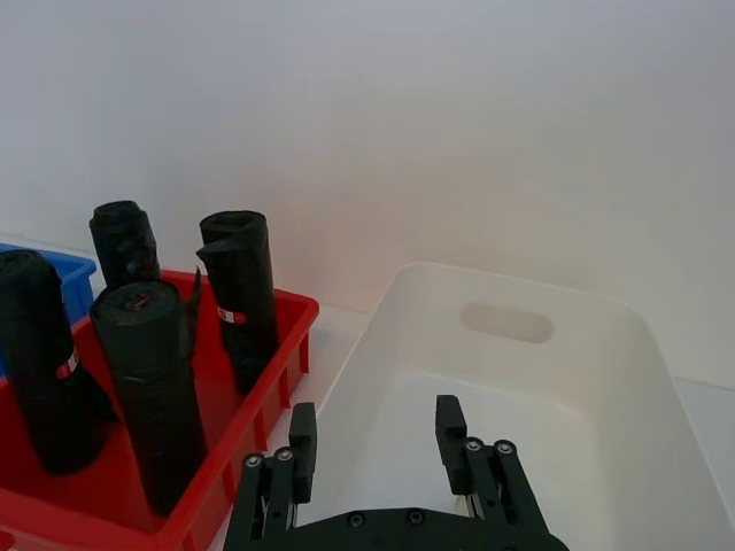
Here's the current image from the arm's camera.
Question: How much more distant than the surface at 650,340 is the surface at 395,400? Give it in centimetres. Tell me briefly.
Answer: The surface at 395,400 is 8.5 cm farther back.

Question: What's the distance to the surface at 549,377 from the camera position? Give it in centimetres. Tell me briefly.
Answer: It's roughly 39.9 cm from the lens.

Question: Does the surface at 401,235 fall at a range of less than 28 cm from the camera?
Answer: No.

